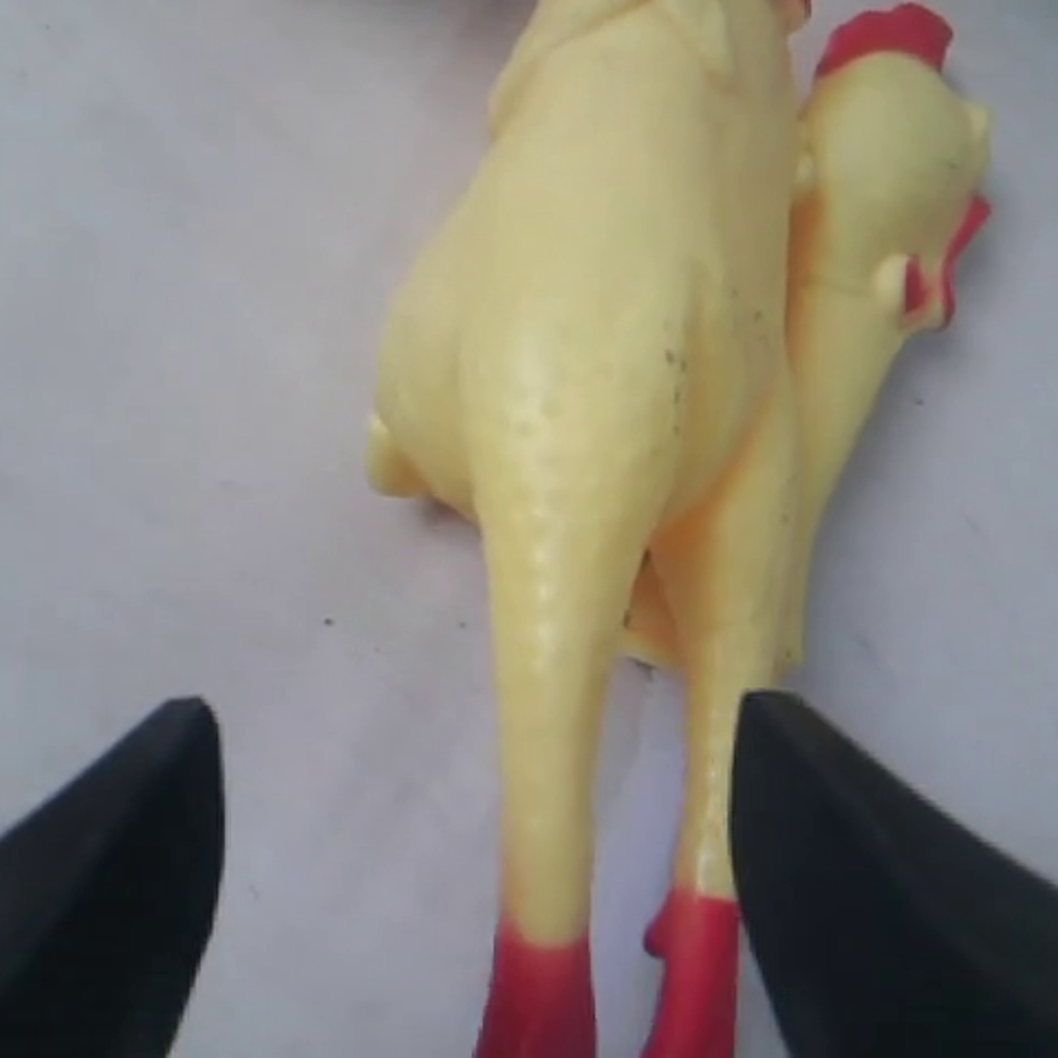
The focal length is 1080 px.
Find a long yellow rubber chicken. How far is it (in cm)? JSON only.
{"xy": [598, 386], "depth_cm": 16.3}
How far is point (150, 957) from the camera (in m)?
0.094
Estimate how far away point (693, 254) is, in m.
0.177
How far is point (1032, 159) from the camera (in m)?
0.282
